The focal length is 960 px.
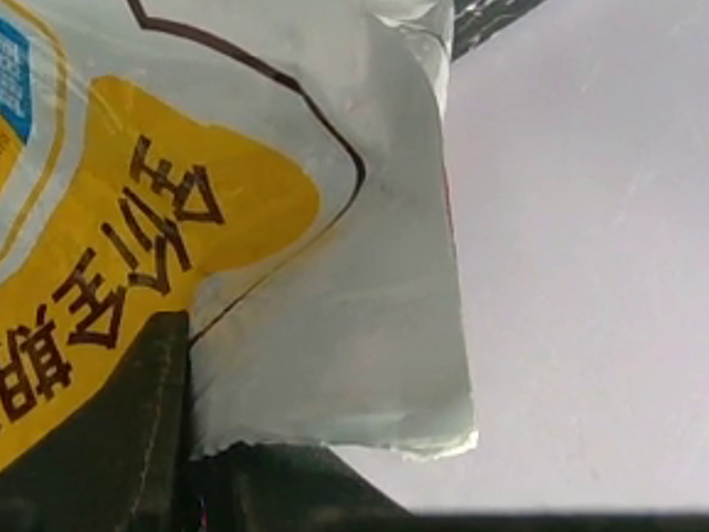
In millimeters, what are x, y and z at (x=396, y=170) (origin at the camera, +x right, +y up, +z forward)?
(5, 12, 118)

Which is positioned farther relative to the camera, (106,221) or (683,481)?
(683,481)

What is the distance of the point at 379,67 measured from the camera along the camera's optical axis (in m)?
0.120

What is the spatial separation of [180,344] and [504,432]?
653 millimetres

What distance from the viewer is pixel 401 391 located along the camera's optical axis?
101 mm

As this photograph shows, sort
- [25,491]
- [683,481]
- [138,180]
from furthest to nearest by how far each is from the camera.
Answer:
[683,481]
[138,180]
[25,491]

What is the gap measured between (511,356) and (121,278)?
63.7 cm

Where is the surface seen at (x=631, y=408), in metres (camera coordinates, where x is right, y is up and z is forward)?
(0.195, -0.101, 0.729)

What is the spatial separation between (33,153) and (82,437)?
0.069 m

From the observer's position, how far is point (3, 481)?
79mm

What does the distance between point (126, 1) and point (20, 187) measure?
0.038 m

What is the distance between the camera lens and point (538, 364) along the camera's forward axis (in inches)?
29.40

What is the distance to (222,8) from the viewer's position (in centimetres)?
12.5

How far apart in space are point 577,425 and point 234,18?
0.655 m

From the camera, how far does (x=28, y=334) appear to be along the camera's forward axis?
0.148 metres

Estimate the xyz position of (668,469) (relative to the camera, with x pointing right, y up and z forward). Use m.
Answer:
(0.216, -0.142, 0.720)

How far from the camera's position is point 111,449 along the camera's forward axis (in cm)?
8.9

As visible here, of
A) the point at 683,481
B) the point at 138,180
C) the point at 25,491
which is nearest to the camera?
the point at 25,491

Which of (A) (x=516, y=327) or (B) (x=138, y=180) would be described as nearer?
(B) (x=138, y=180)

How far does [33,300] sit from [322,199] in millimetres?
57

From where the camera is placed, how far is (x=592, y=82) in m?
0.745

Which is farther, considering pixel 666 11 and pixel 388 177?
pixel 666 11

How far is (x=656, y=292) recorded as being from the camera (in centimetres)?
72.7
